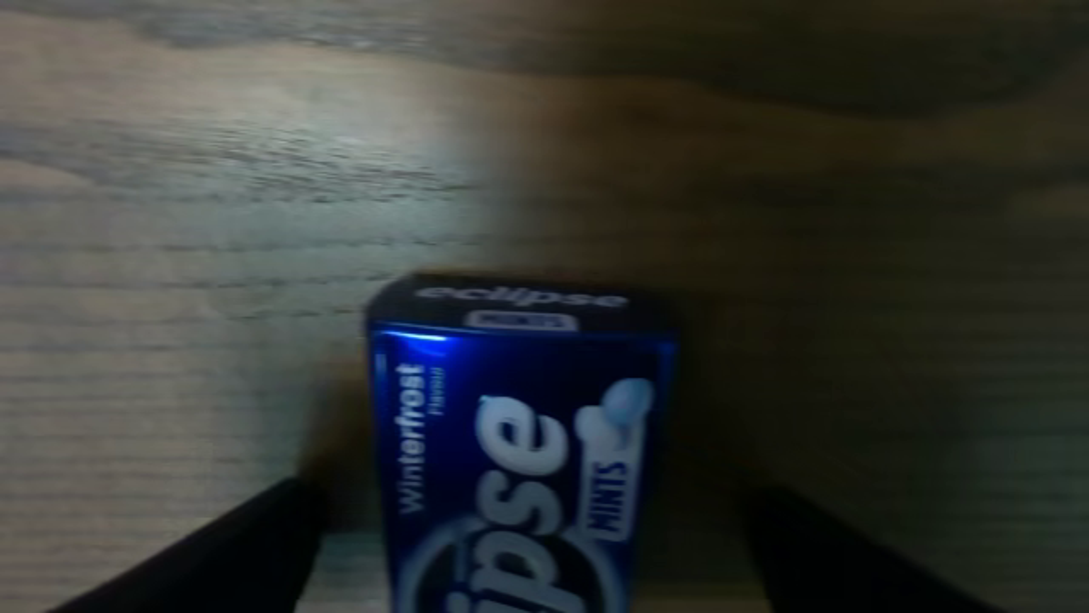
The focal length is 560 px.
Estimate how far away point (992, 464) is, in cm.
9.8
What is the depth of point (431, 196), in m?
0.083
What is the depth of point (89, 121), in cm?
7.9
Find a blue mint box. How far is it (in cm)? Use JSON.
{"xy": [523, 365], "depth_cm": 6.7}
